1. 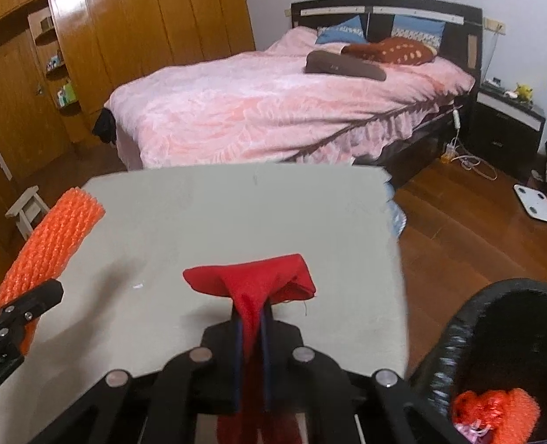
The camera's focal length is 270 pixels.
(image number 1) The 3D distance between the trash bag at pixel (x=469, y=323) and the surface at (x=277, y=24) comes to 3.3 m.
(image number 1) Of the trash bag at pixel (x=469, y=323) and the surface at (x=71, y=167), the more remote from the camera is the surface at (x=71, y=167).
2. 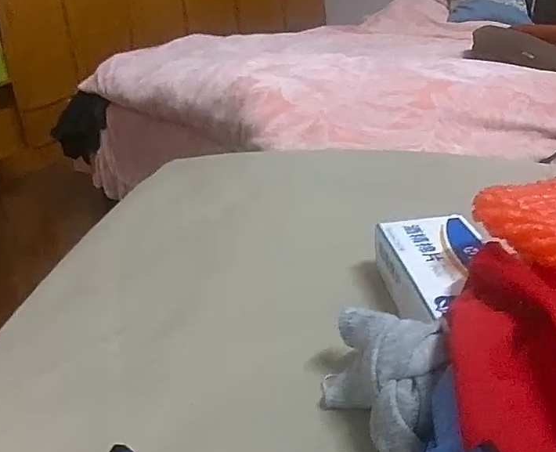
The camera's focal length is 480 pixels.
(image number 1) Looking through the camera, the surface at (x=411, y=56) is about 1.2 m away.
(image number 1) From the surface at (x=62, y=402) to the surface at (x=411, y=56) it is 1.8 m.
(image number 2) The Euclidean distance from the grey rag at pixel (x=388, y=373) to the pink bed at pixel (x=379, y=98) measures 0.6 m.
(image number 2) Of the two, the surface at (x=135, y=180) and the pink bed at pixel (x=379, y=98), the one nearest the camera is the pink bed at pixel (x=379, y=98).
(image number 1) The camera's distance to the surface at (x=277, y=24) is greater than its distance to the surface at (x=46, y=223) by 2.4 m.
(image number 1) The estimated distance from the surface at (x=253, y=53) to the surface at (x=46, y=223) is 2.1 m.
